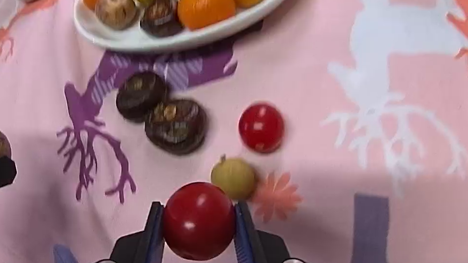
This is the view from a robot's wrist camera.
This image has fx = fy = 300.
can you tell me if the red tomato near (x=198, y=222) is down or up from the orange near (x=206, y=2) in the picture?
down
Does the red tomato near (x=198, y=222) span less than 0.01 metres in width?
nope
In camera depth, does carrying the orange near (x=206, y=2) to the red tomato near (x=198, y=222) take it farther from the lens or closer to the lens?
closer
